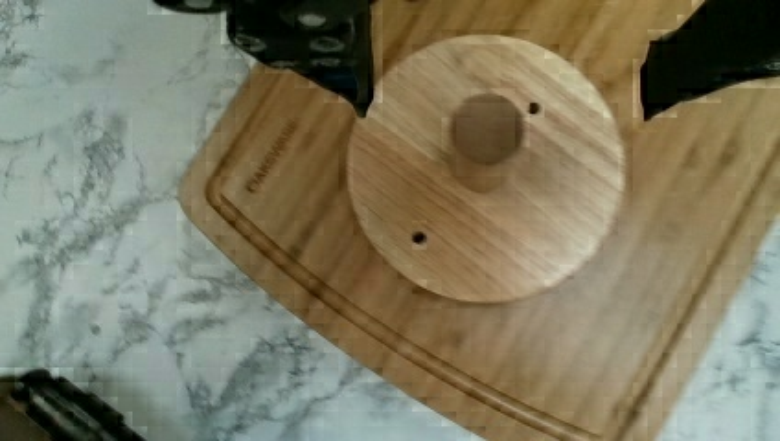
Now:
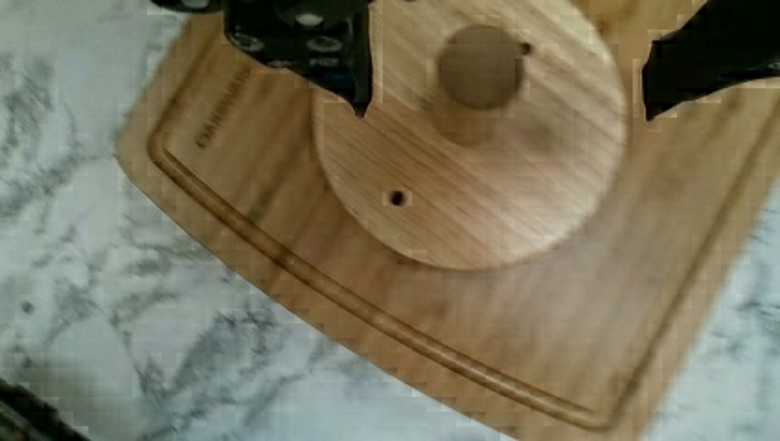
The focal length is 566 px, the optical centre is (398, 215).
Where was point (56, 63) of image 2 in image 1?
[129, 118]
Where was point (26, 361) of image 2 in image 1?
[92, 376]
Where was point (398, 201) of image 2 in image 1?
[419, 240]
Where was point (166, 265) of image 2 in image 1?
[217, 294]
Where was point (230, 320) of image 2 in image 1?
[270, 344]
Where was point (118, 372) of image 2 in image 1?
[171, 389]
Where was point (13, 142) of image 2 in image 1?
[90, 185]
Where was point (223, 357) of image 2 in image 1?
[263, 377]
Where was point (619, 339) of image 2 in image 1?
[621, 369]
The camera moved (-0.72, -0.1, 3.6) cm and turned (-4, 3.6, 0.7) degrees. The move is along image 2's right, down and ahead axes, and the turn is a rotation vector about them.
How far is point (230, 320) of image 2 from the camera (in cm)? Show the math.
In image 1: (270, 344)
Lens distortion: small
With the camera's turn undone = (270, 344) rotated by (4, -3.6, -0.7) degrees = (235, 307)
Parallax in y = 307 - 320 = -13 px
Pixels from centre = 307 - 215 = 92 px
Depth = (focal length · move down - pixels from centre · move ahead) / parallax = (566 · (-0.1) - 92 · 3.6) / (-13) = (-56.6 - 331.2) / (-13) = -387.8 / (-13) = 29.8 cm
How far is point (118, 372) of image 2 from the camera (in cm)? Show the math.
In image 1: (171, 389)
Lens distortion: small
With the camera's turn undone = (171, 389) rotated by (4, -3.6, -0.7) degrees = (135, 354)
Parallax in y = 354 - 372 = -18 px
Pixels from centre = 354 - 215 = 139 px
Depth = (focal length · move down - pixels from centre · move ahead) / parallax = (566 · (-0.1) - 139 · 3.6) / (-18) = (-56.6 - 500.4) / (-18) = -557 / (-18) = 30.9 cm
